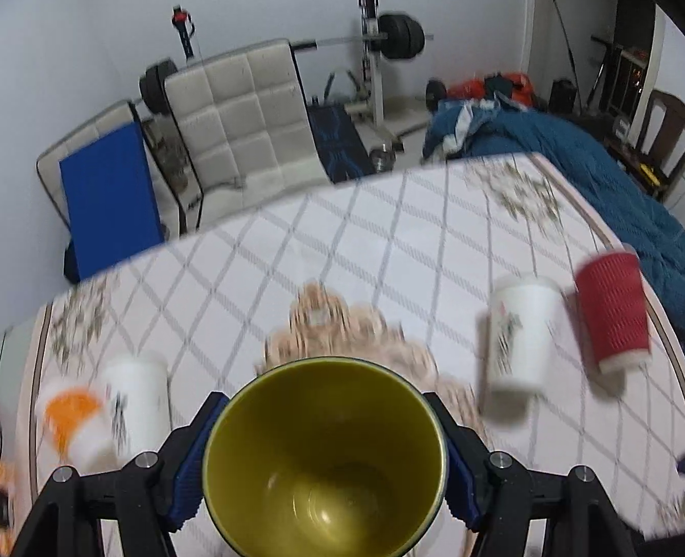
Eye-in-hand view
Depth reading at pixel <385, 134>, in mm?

approximately 1802 mm

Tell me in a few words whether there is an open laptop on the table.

No, there isn't one.

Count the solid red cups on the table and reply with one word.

One

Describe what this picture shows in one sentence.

A black gripper holds a yellow-green, bowl-like object over a table with a patterned white top and cups on it, with chairs, weights and blue bedding in the room behind.

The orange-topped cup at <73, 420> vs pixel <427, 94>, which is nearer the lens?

the orange-topped cup at <73, 420>

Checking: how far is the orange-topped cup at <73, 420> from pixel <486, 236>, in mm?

approximately 457 mm

